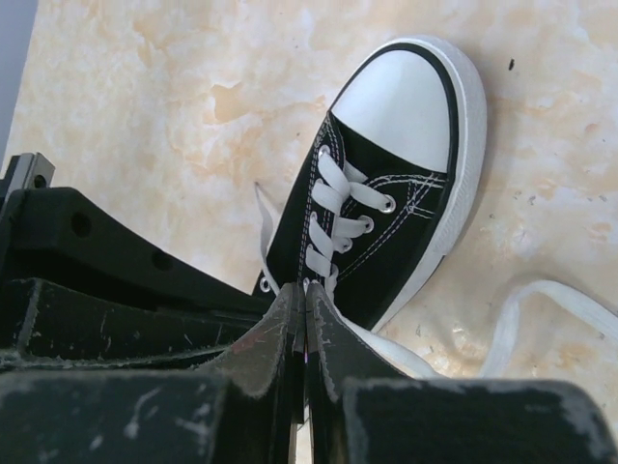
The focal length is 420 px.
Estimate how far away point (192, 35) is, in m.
0.323
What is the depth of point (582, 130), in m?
0.187
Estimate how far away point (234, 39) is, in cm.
30.0
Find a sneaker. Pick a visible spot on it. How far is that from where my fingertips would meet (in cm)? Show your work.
Where the fingertips would meet: at (304, 292), depth ≈ 14.9 cm
Sneaker: at (382, 195), depth ≈ 19.9 cm
Forward = object depth - fingertip depth = 19.9 - 14.9 = 5.0 cm
Right of the fingertips ≈ 3.6 cm
Down from the fingertips ≈ -3.9 cm
Total distance = √(forward² + right² + down²) = √(5.0² + 3.6² + (-3.9)²) = 7.3 cm
